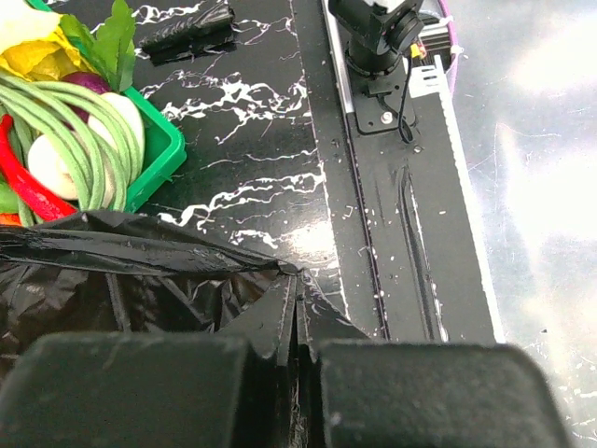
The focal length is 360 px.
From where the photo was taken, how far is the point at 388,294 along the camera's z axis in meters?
0.43

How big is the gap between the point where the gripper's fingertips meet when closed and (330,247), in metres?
0.29

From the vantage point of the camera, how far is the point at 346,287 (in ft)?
1.42

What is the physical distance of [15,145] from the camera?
41.7 centimetres

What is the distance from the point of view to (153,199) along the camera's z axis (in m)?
0.46

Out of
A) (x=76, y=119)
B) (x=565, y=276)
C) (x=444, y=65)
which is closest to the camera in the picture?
(x=76, y=119)

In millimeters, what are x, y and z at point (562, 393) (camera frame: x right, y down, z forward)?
(296, 187, 406)

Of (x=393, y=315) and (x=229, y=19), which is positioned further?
(x=229, y=19)

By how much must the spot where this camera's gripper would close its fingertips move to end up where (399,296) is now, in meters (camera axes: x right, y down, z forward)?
(0.119, 0.062, 0.278)

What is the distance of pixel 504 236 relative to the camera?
427mm

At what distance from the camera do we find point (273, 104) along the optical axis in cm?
46.1

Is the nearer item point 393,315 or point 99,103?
point 99,103

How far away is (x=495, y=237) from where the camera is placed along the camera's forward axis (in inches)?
16.80

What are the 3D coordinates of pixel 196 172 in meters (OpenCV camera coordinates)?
(-0.130, -0.069, 0.456)

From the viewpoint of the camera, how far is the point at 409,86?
45.0 centimetres

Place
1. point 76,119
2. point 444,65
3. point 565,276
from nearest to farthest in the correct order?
point 76,119 < point 565,276 < point 444,65

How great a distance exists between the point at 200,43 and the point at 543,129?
44.3 centimetres

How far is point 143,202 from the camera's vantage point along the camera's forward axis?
0.45 m

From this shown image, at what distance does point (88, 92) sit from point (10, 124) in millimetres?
130

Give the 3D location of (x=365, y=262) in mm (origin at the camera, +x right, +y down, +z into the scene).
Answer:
(78, 42, 437)

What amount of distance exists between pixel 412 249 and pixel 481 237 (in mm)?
82

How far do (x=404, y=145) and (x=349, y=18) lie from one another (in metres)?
0.16

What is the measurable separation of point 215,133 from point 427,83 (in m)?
0.27

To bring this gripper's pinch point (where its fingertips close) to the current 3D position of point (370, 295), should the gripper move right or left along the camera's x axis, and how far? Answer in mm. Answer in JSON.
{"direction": "right", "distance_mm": 86}

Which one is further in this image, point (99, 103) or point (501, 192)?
point (501, 192)

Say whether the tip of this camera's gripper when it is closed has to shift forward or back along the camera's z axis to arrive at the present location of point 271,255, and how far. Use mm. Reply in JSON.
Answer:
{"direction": "forward", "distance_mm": 292}

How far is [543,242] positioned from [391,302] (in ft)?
0.63
